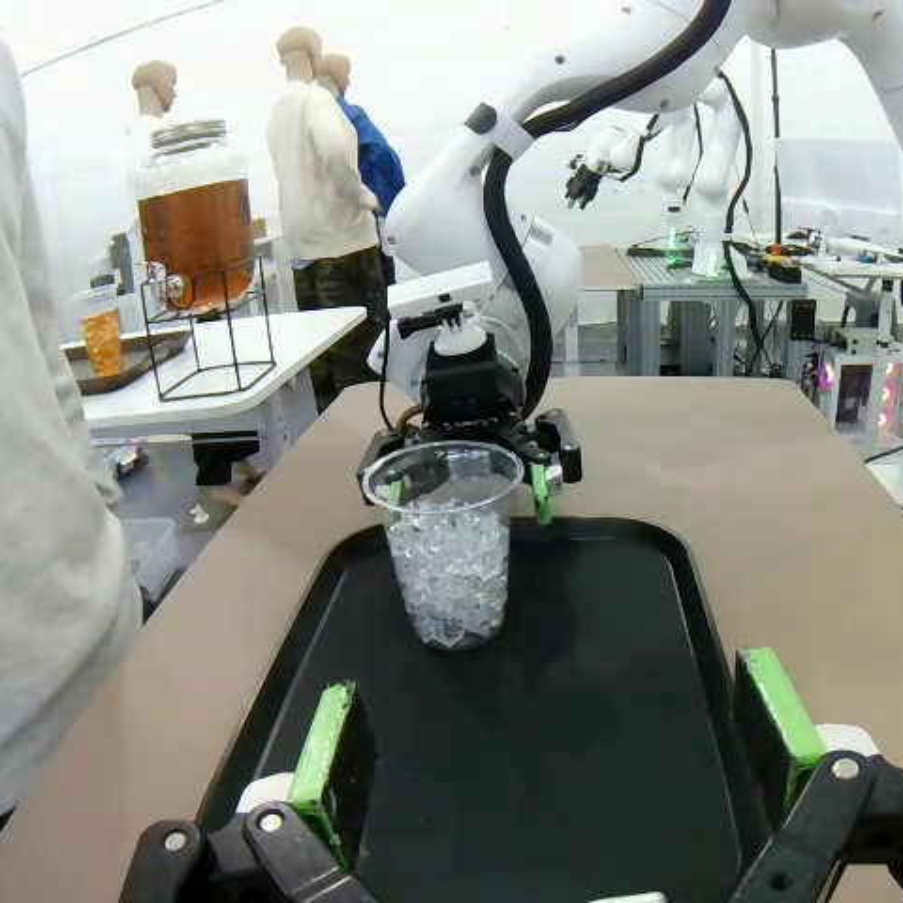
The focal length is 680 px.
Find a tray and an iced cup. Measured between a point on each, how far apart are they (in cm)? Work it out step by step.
Tray: at (559, 762), depth ≈ 32.7 cm
Iced cup: at (424, 484), depth ≈ 42.3 cm
Offset across the image ≈ 16.6 cm
Depth offset = 42.3 - 32.7 = 9.6 cm
Straight-line distance = √(offset across the image² + depth offset²) = √(16.6² + 9.6²) = 19.2 cm
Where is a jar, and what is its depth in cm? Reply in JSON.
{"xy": [190, 187], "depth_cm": 72.3}
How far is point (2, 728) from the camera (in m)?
0.32
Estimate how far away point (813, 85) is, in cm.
337.2
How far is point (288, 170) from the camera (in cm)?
195.9
